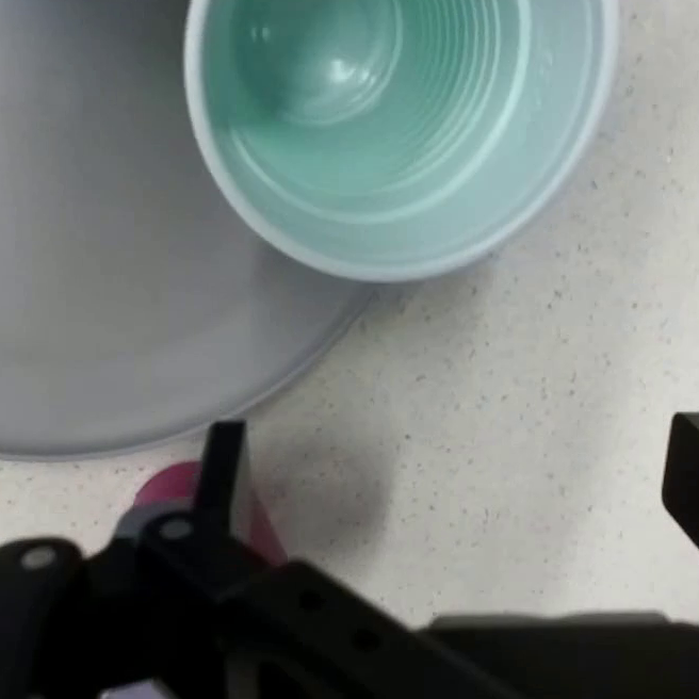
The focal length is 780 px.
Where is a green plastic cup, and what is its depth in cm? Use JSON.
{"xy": [401, 178], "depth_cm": 22.0}
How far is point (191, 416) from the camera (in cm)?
31.0
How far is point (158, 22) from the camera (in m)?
0.254
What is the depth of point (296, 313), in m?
0.311
